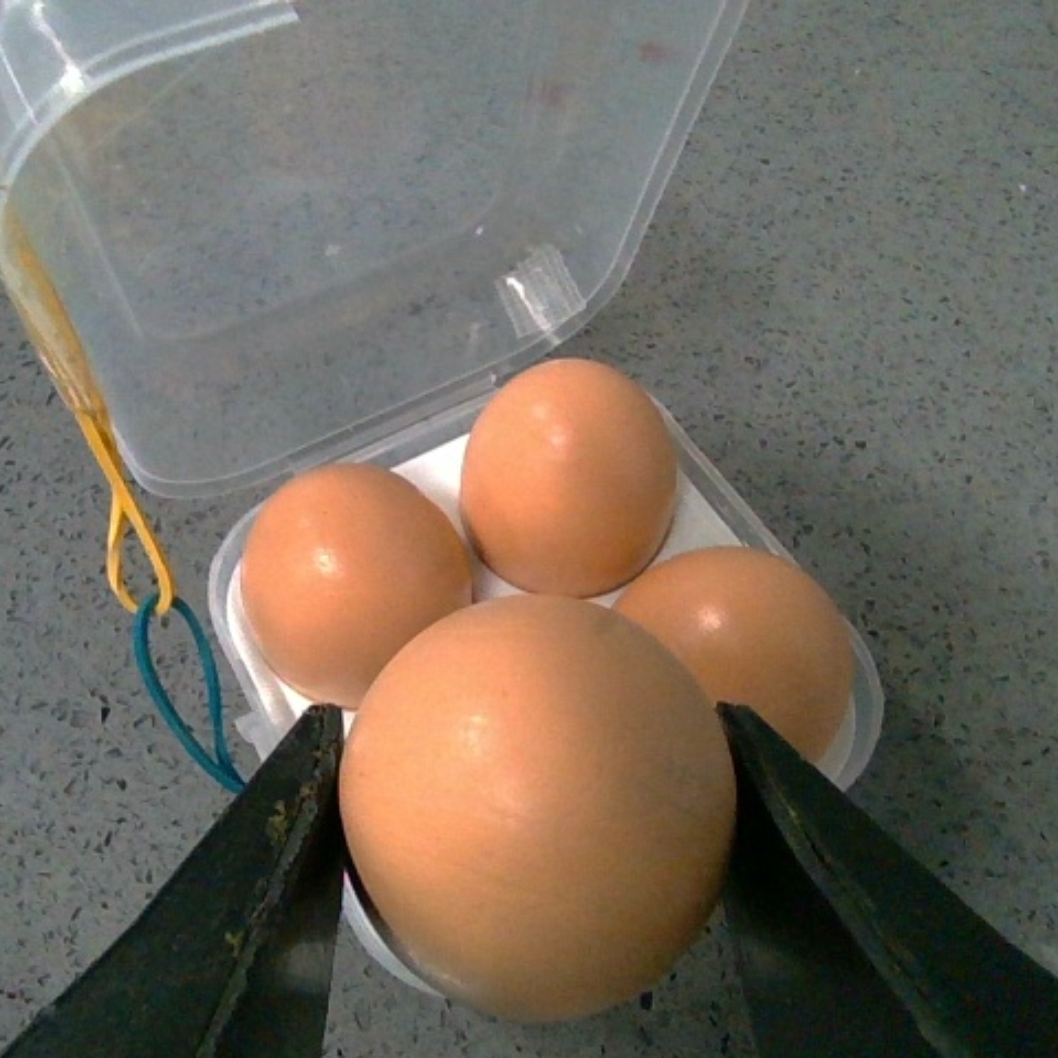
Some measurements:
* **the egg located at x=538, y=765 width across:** 1.5 in
